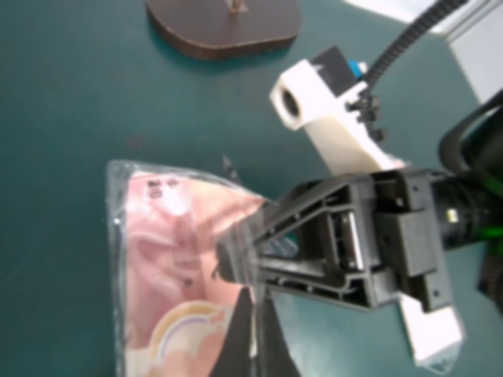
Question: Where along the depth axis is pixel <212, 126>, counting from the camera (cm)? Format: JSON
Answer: {"value_cm": 22.0}

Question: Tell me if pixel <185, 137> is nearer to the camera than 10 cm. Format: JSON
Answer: {"value": false}

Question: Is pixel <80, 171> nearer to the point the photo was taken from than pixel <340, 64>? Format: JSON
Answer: {"value": false}

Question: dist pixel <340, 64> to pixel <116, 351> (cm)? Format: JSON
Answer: {"value_cm": 21.9}

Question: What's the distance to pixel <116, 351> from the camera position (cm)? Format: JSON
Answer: {"value_cm": 14.4}

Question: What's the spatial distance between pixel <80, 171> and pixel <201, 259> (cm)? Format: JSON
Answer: {"value_cm": 12.5}

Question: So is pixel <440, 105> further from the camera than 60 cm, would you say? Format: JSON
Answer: {"value": false}

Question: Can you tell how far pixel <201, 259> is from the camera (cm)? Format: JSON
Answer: {"value_cm": 12.5}

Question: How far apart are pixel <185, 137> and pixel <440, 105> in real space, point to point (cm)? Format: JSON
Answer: {"value_cm": 49.0}

